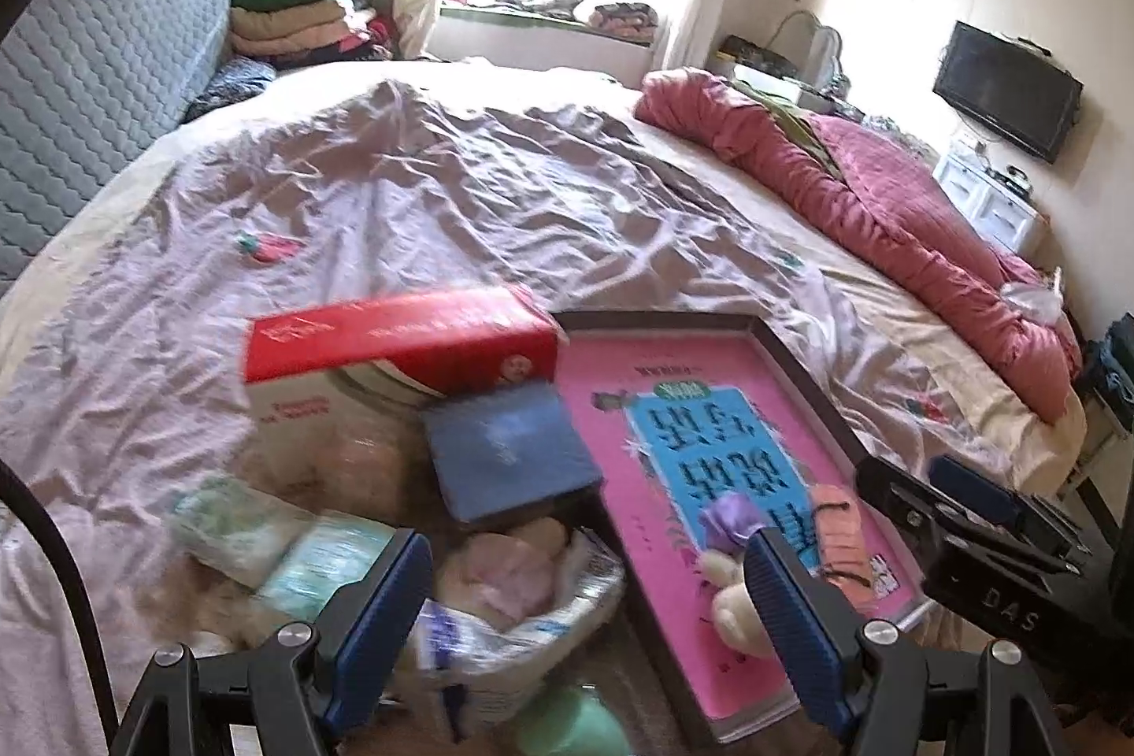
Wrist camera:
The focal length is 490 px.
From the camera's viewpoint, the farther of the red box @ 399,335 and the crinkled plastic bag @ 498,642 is the red box.
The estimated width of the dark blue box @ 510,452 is 7.3 cm.
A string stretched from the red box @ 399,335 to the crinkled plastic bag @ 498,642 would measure 15.9 cm.
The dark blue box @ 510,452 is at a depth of 22.9 cm.
